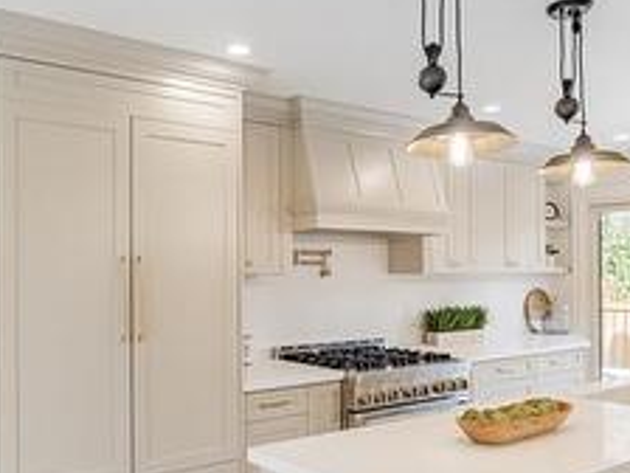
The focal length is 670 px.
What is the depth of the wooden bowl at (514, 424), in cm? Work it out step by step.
Endpoints: (458, 428), (572, 410)
Physical span ≈ 33.2 cm
Span in pixels = √((572 - 458)² + (428 - 410)²) = 115 px
Distance = focal length × physical span / span in pixels = 670 × 33.2 / 115 = 193.4 cm
